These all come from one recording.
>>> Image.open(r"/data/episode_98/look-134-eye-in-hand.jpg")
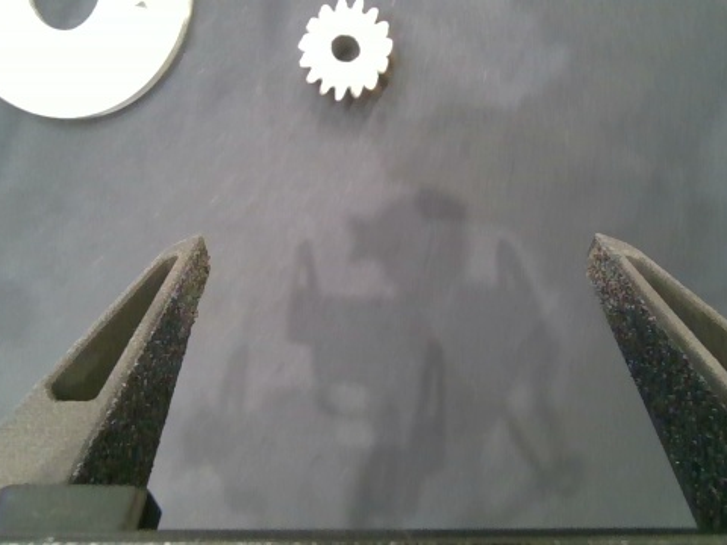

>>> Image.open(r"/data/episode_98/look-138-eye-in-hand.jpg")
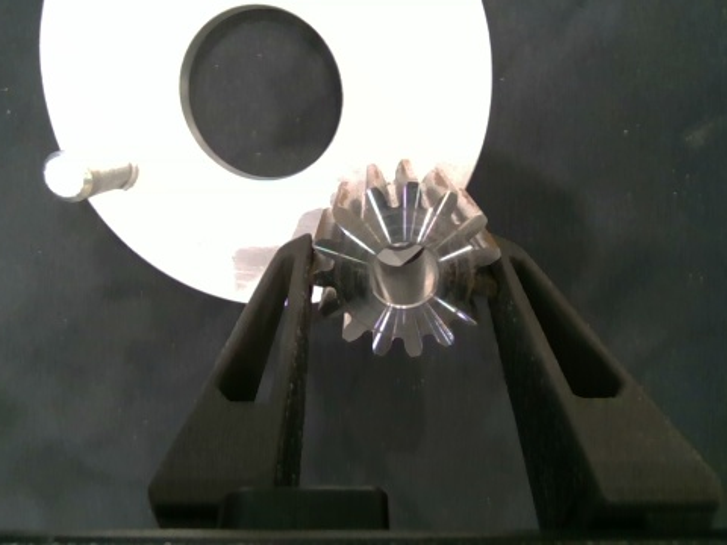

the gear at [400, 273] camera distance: 4 in.
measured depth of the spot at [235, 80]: 6 in.
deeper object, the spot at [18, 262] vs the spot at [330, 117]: The spot at [18, 262].
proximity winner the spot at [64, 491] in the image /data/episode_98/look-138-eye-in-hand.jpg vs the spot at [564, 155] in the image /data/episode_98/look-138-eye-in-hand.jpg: The spot at [564, 155] in the image /data/episode_98/look-138-eye-in-hand.jpg.
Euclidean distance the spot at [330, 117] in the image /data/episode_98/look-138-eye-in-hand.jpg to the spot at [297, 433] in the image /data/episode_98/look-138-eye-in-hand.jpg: 4 in.
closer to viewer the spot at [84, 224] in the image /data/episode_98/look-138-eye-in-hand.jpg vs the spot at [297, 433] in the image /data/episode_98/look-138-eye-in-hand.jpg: The spot at [297, 433] in the image /data/episode_98/look-138-eye-in-hand.jpg.
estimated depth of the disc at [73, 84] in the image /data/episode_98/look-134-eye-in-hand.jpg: 10 in.
